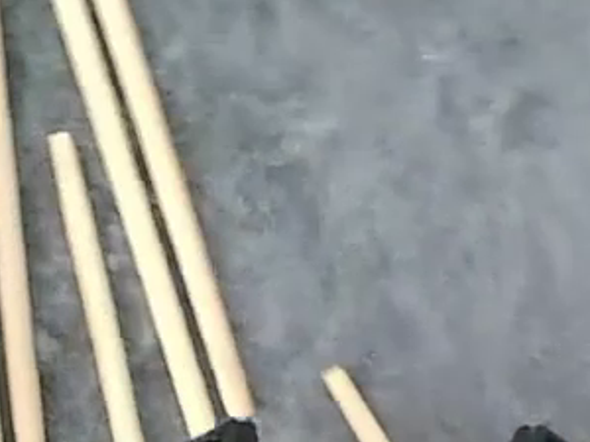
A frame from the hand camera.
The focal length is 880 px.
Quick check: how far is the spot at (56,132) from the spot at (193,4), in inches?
1.5
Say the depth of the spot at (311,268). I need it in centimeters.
19.0
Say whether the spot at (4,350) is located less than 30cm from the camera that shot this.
Yes
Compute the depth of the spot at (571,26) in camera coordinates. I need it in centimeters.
19.7
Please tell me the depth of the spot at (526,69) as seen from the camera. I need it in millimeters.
196
